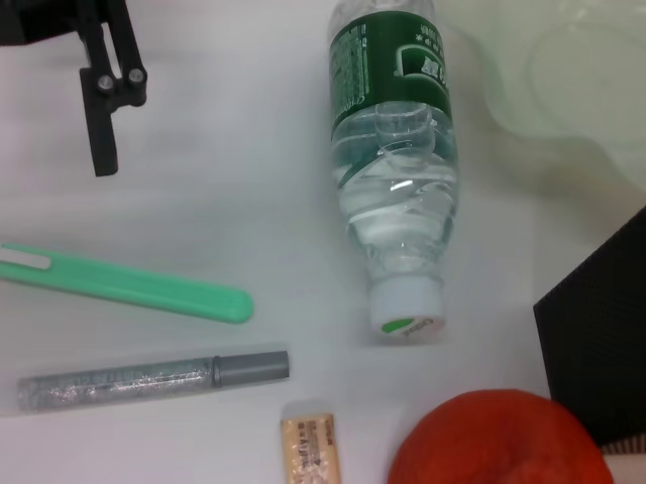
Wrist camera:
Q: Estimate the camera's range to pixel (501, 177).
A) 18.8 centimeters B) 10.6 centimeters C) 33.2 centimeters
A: C
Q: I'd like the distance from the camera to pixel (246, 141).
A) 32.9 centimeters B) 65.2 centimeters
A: A
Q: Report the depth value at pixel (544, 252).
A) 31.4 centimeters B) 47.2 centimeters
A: A
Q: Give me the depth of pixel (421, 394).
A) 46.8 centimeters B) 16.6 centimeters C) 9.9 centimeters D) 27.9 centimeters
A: D
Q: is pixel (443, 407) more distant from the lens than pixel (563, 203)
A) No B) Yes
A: A
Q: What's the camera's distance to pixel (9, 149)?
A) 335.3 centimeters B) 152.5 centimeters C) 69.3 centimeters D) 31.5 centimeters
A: D
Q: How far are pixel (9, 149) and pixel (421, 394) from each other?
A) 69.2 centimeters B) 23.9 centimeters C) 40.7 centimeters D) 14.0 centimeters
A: B
